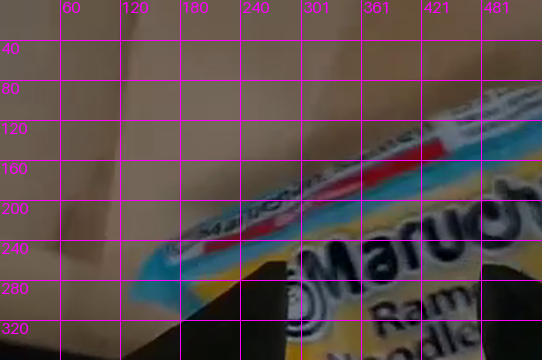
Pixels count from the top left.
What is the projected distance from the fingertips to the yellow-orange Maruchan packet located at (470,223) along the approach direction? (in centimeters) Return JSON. {"value_cm": 2.8}
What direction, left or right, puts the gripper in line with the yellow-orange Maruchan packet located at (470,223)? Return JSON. {"value": "right"}
